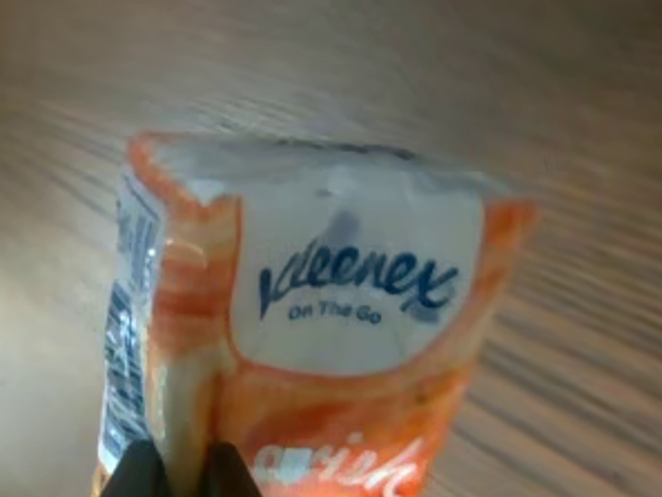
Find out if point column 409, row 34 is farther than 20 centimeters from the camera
no
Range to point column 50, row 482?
~33.5 centimeters
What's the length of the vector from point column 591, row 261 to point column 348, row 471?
~5.8 centimeters
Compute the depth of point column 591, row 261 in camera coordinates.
~13.4 centimeters
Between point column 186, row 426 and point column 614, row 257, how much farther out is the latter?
~4.5 centimeters
